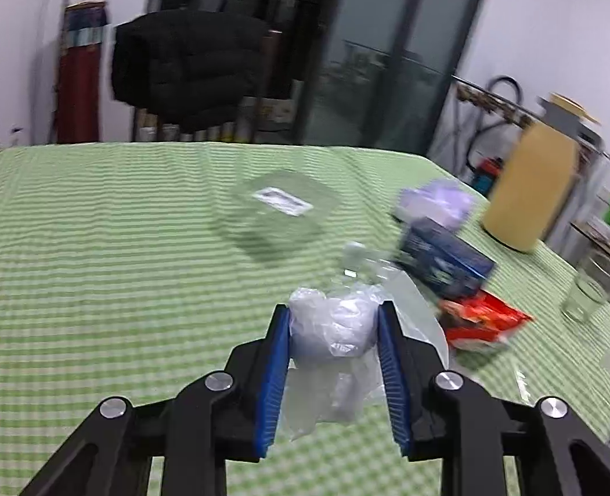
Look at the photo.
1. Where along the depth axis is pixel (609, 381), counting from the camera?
34.4 cm
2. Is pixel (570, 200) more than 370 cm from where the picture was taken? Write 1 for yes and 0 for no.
0
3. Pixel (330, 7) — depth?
178.4 cm
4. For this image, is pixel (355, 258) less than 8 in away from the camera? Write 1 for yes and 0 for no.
0
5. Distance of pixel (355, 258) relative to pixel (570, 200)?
239.4 cm
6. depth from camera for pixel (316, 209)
44.0 cm
